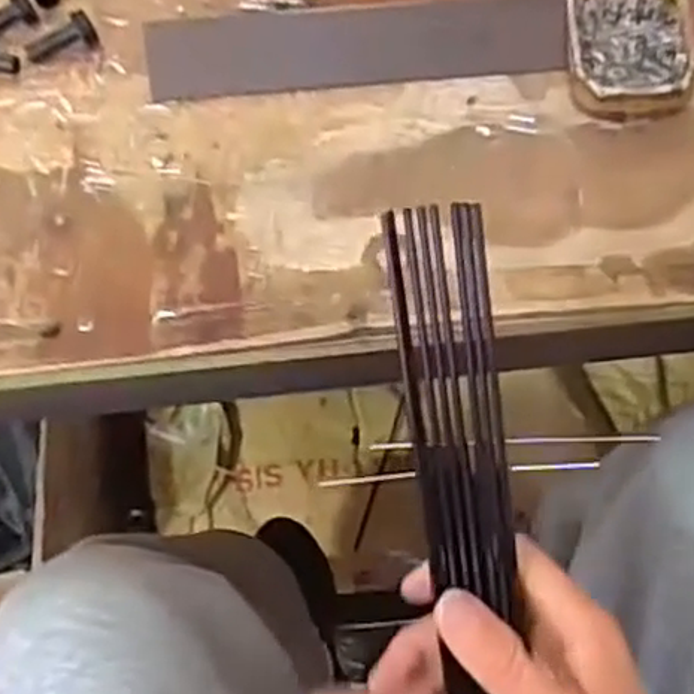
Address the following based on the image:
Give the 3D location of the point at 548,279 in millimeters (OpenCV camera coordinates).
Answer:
(92, -30, 442)

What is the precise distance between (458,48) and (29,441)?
26.56 inches

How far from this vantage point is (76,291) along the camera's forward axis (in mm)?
481

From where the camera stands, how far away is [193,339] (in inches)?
17.99

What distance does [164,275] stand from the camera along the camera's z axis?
0.476 m

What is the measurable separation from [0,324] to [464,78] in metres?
0.260

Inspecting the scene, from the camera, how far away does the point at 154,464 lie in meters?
1.190

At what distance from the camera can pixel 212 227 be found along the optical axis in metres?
0.488

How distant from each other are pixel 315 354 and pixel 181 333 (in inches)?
2.45

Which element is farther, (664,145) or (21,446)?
(21,446)

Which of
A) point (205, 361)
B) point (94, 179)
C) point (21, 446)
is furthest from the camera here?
point (21, 446)

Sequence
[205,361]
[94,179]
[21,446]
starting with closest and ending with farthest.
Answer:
[205,361] → [94,179] → [21,446]

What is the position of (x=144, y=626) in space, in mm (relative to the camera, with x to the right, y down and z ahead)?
(-95, 131, 462)

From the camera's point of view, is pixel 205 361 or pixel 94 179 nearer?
pixel 205 361

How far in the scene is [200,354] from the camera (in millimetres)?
454

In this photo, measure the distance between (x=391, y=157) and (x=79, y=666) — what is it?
0.925ft

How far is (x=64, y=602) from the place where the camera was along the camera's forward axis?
46.1 centimetres

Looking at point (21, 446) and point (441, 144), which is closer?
point (441, 144)

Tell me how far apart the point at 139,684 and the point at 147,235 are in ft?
0.693

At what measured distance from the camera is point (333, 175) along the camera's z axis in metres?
0.494

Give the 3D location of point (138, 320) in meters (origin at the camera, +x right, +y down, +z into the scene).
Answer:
(-0.097, -0.012, 0.466)

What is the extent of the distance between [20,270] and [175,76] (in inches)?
5.14

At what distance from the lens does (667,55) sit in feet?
1.589
